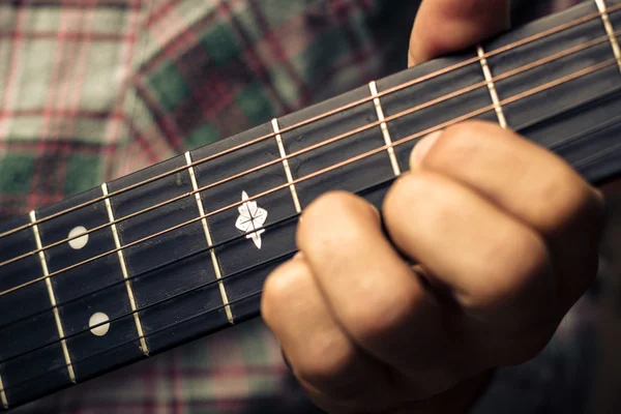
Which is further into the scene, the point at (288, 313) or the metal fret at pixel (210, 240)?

the metal fret at pixel (210, 240)

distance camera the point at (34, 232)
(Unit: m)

0.237 metres

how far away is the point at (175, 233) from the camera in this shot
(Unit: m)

0.225 metres

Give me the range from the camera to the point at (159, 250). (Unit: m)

0.225 metres

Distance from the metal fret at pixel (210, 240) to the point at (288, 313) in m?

0.043 metres

